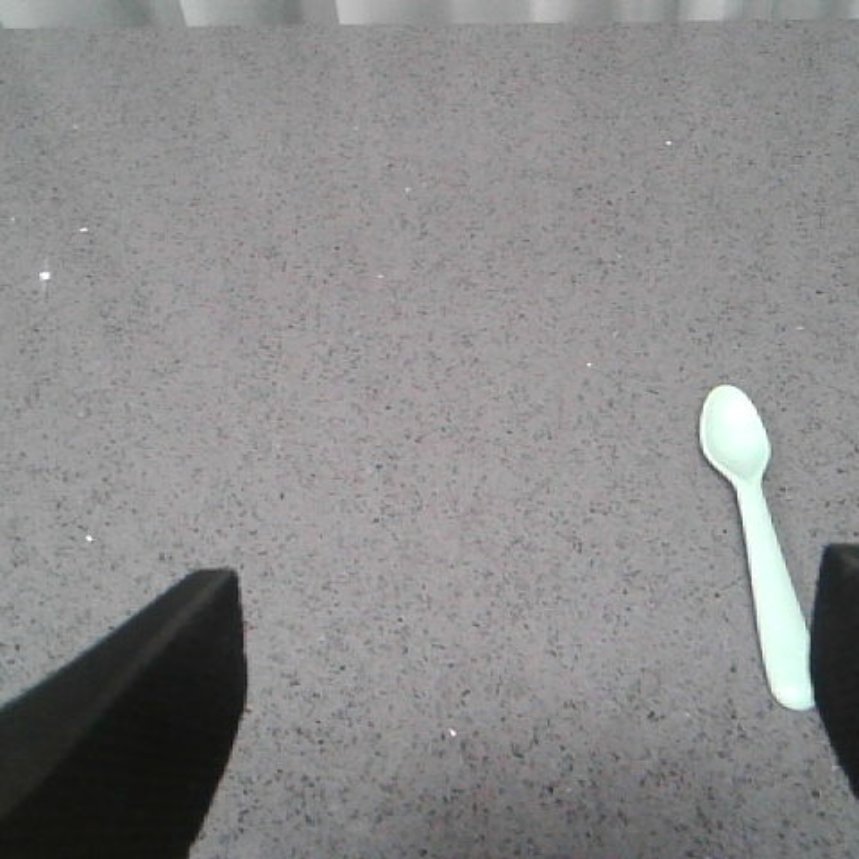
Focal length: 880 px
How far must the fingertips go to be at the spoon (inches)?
12.9
